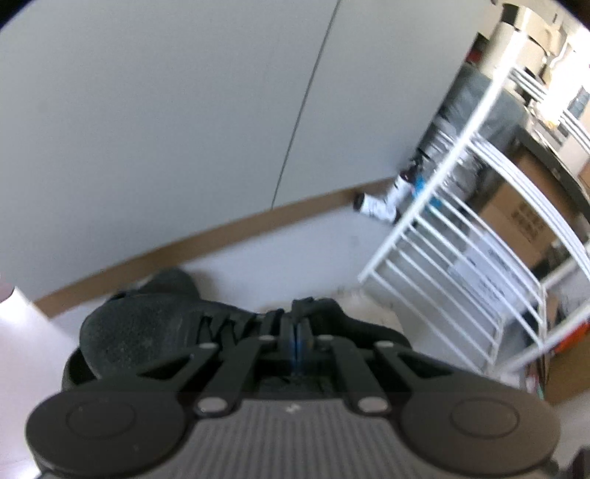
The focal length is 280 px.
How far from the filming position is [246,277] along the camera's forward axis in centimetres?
55.5

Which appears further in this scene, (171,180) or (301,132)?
(301,132)

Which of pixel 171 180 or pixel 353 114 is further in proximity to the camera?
pixel 353 114

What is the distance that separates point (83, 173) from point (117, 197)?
69 mm

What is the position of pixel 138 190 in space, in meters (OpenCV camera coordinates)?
(-0.215, -0.101, 0.337)

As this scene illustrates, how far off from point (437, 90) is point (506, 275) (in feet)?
1.77

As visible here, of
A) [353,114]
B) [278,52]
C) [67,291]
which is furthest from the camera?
[353,114]

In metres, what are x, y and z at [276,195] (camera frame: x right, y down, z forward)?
(-0.028, -0.134, 0.543)

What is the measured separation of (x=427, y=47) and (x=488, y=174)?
53.3cm

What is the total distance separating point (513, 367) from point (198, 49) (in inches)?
39.70

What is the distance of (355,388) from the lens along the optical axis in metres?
0.07

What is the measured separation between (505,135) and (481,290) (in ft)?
1.59

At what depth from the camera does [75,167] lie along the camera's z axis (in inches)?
9.56

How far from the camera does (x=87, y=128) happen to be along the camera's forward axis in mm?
220

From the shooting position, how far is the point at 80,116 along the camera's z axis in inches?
7.95

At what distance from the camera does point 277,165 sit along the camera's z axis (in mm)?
477

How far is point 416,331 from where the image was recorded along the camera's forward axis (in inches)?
22.82

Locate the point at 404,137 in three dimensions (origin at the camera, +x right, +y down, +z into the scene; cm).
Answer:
(30.2, -32.8, 62.9)

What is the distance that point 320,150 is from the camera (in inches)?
20.02

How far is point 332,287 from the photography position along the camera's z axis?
596mm

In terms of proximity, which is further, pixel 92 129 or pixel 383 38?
pixel 383 38

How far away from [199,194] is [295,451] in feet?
1.41

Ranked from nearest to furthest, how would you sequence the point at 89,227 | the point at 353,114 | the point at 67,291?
1. the point at 89,227
2. the point at 67,291
3. the point at 353,114
